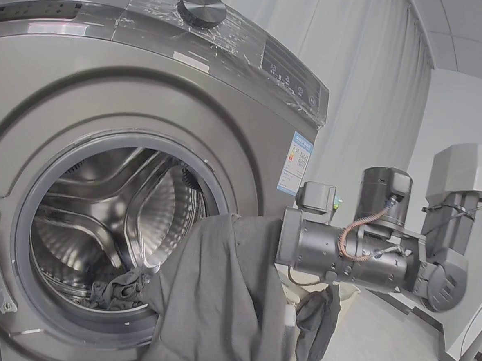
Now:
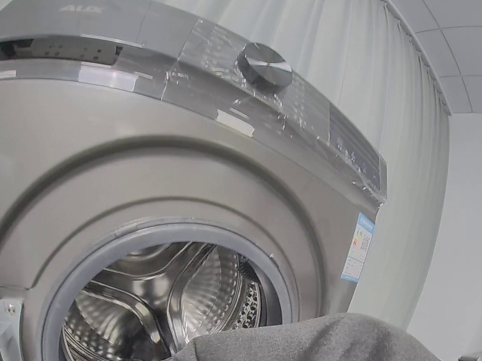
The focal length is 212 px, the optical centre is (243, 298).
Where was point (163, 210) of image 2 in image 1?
[112, 124]
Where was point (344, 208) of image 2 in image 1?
[278, 125]
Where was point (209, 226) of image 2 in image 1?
[150, 134]
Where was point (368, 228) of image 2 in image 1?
[305, 147]
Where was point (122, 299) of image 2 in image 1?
[83, 224]
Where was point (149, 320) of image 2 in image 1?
[109, 245]
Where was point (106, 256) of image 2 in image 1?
[66, 162]
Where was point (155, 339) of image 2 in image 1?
[116, 264]
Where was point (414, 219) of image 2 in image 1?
[378, 160]
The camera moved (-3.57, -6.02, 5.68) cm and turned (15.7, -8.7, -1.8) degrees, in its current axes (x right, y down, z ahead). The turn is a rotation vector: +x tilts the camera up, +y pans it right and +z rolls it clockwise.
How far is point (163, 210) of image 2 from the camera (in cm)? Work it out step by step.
Same point in image 1: (112, 124)
Lens distortion: too large to triangulate
Depth ~ 17.7 cm
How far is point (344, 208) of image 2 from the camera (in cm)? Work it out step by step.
Same point in image 1: (278, 125)
Lens distortion: too large to triangulate
Depth ~ 27.9 cm
